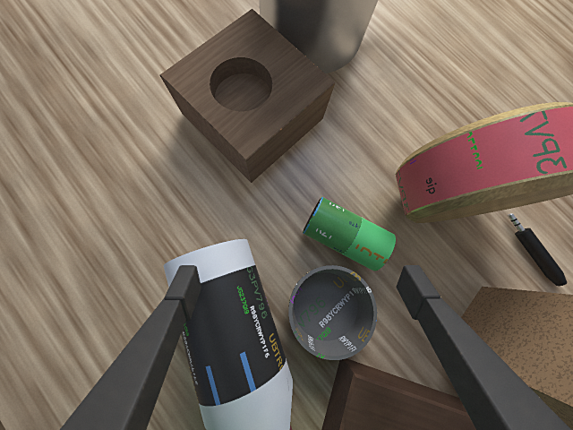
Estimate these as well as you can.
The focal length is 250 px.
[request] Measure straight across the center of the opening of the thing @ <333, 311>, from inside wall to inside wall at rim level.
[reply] 1.8 inches
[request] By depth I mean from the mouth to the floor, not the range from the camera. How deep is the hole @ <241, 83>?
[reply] 0.5 inches
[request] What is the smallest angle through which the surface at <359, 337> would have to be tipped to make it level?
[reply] 84 deg
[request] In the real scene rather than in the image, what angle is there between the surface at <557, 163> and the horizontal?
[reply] 12 deg
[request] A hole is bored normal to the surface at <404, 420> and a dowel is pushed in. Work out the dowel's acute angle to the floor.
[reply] 90 deg
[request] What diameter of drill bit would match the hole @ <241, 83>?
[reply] 1.4 inches
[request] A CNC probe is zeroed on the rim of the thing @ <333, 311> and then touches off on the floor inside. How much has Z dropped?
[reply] 0.7 inches
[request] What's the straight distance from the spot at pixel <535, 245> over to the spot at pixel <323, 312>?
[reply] 5.9 inches
